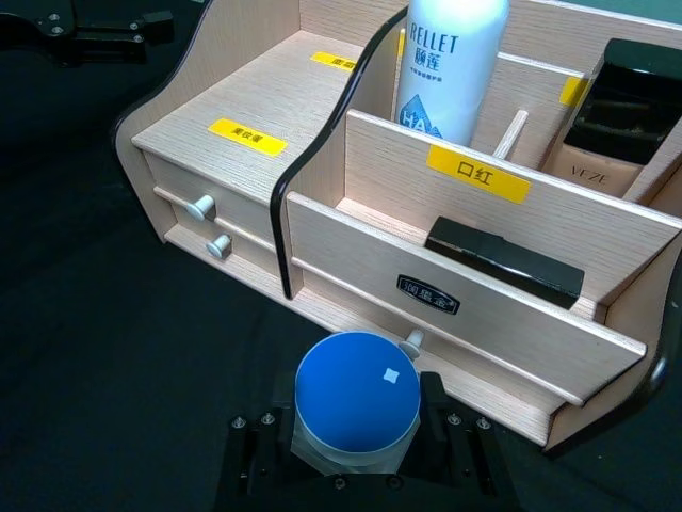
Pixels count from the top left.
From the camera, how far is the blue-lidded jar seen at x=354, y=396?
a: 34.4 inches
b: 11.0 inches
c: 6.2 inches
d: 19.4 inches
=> c
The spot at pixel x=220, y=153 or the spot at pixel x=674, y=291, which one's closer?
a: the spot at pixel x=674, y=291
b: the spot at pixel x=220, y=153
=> a
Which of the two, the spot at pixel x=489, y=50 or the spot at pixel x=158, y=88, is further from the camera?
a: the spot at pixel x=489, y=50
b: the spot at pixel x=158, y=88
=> b
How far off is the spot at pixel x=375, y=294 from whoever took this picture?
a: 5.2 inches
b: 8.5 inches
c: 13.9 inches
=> b
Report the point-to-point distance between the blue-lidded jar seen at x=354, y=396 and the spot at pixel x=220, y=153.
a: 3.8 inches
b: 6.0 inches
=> b
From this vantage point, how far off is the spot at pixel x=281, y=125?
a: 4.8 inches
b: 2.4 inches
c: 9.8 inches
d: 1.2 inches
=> c
